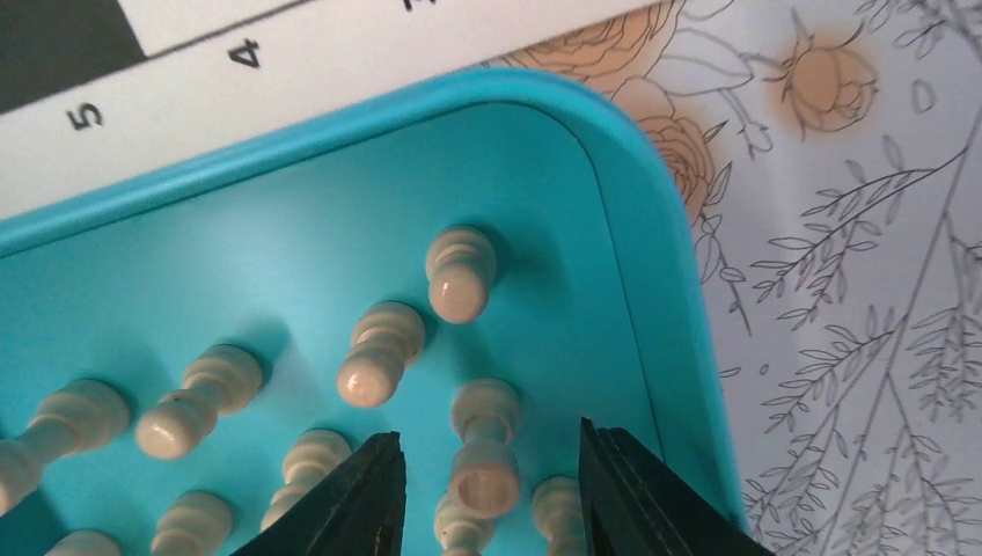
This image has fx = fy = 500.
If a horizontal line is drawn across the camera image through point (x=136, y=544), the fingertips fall above it.
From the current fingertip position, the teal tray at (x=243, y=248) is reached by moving 59 mm to the left, 31 mm up and 30 mm forward.
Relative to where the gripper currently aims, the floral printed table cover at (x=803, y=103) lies 63 mm to the right and 61 mm up.
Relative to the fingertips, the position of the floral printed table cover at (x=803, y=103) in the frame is higher.
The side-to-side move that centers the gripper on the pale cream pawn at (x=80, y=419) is 95 mm to the left.
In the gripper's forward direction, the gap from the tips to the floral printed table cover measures 40 mm.
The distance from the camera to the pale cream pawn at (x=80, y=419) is 111 mm.
